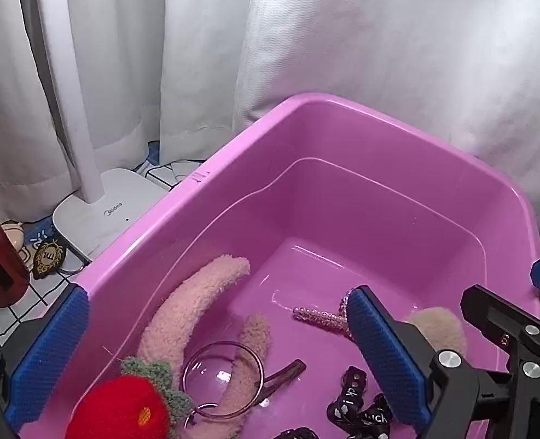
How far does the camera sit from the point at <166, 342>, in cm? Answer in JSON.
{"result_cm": 18.3}
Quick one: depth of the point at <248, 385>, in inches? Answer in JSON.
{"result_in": 10.9}
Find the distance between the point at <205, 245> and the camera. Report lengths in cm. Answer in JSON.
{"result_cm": 23.7}
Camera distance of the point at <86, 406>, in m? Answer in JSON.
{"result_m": 0.127}
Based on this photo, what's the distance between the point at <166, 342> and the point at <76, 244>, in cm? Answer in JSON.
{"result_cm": 24.0}
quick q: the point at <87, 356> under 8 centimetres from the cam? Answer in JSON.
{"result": false}
